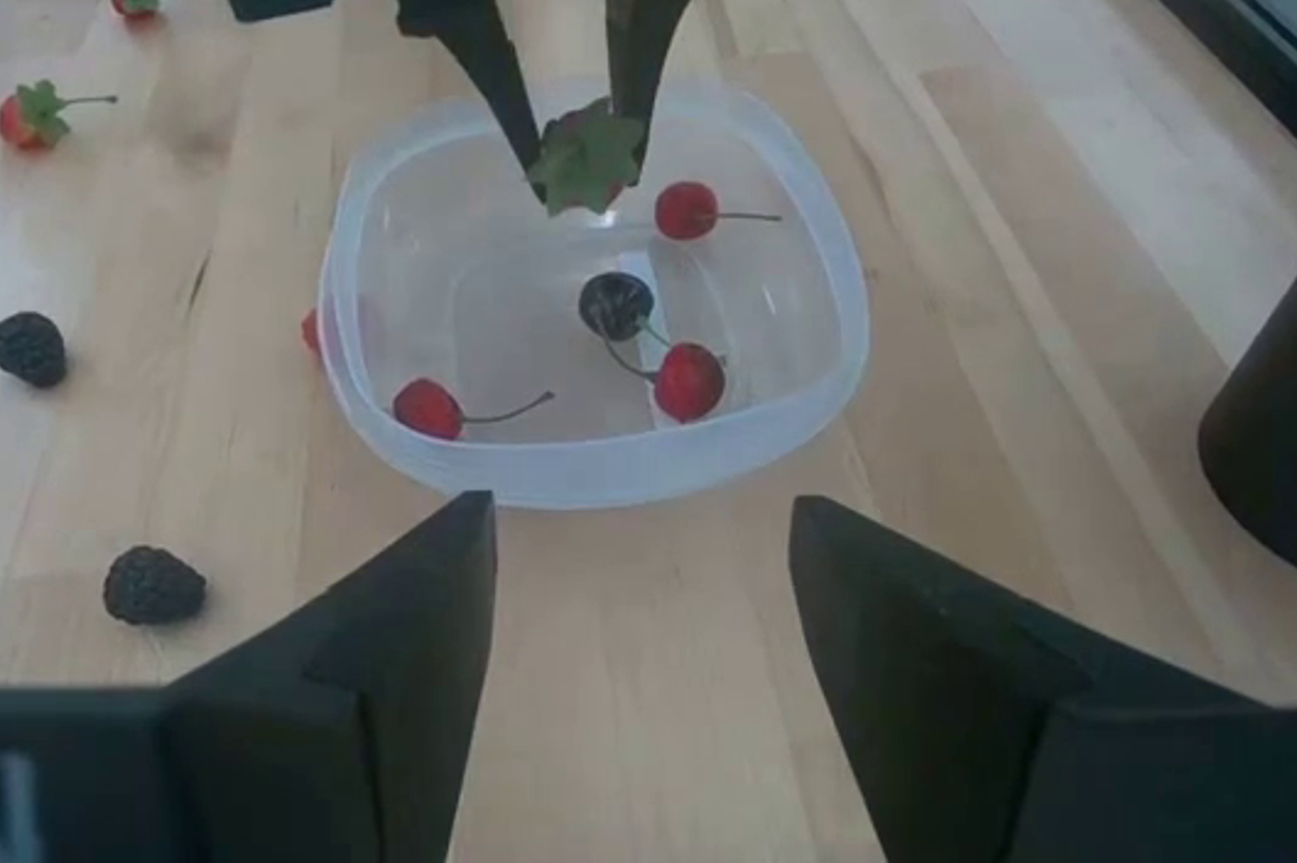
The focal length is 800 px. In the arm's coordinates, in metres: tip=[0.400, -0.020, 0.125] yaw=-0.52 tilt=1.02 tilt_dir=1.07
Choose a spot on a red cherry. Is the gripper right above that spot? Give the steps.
Red cherry: pixel (690, 214)
Going straight down, the gripper lands at: (624, 790)
Offset right in the image: about 0.032 m
Offset up in the image: about 0.202 m
Image right, in the arm's axes = (cos(yaw), sin(yaw)) = (cos(-0.52), sin(-0.52)) = (0.868, -0.497)
Image up, in the arm's axes = (-sin(yaw), cos(yaw)) = (0.497, 0.868)
Move = offset right * image right + offset up * image up = 0.032 * (0.868, -0.497) + 0.202 * (0.497, 0.868) = (0.128, 0.159) m
Goal = tip + move = (0.400, -0.020) + (0.128, 0.159) = (0.528, 0.139) m
Length of the move = sqrt(0.128^2 + 0.159^2) = 0.204 m
Lined up (within 0.02 m)? 0.204 >= 0.02, so no
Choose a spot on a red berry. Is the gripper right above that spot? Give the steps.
Red berry: pixel (690, 383)
Going straight down, the gripper lands at: (624, 790)
Offset right in the image: about 0.025 m
Offset up in the image: about 0.120 m
Image right, in the arm's axes = (cos(yaw), sin(yaw)) = (cos(-0.52), sin(-0.52)) = (0.868, -0.497)
Image up, in the arm's axes = (-sin(yaw), cos(yaw)) = (0.497, 0.868)
Move = offset right * image right + offset up * image up = 0.025 * (0.868, -0.497) + 0.120 * (0.497, 0.868) = (0.081, 0.092) m
Goal = tip + move = (0.400, -0.020) + (0.081, 0.092) = (0.481, 0.072) m
Length of the move = sqrt(0.081^2 + 0.092^2) = 0.123 m
Lined up (within 0.02 m)? 0.123 >= 0.02, so no
